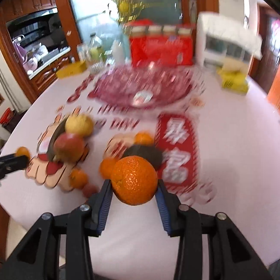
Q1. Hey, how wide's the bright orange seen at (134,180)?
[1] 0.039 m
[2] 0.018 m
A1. 1

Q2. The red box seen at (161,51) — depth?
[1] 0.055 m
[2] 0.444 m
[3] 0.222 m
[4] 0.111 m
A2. 2

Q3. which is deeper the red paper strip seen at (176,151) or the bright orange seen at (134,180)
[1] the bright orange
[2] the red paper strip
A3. 2

